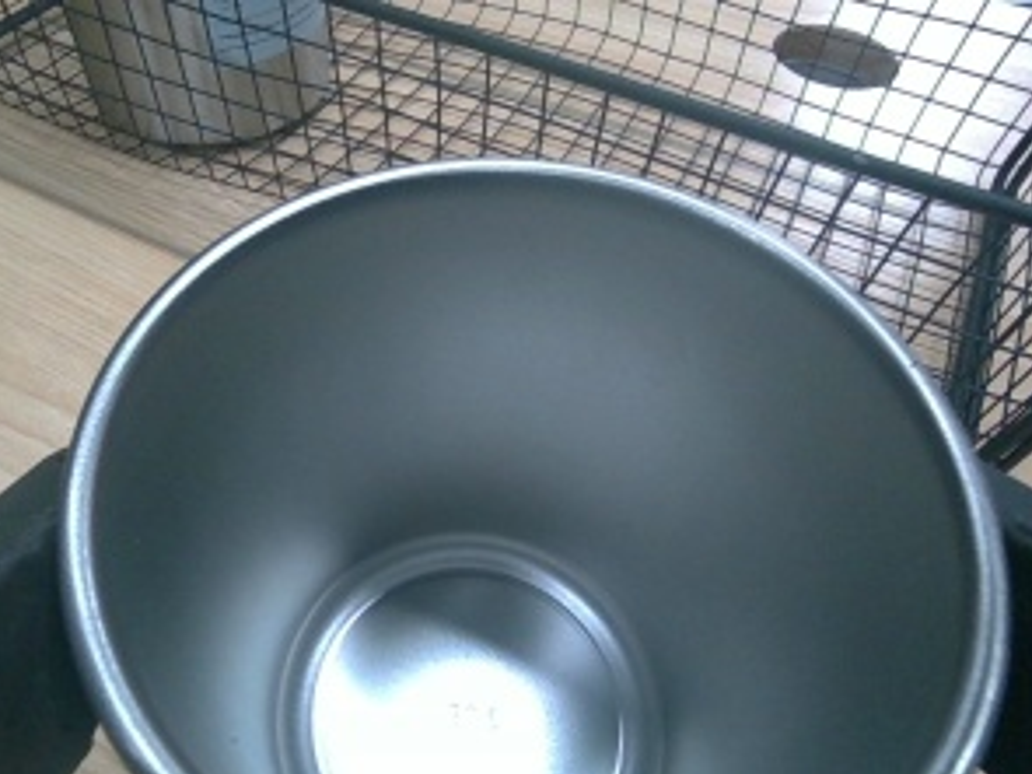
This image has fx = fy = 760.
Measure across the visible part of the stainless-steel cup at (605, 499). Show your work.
True size ≈ 7.9 cm
Opposite edges: (68, 497), (988, 502)
Size in pixels = √((988 - 68)² + (502 - 497)²) = 920 px
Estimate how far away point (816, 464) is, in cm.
8.2
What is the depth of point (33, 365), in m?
0.21
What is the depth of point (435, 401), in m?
0.10
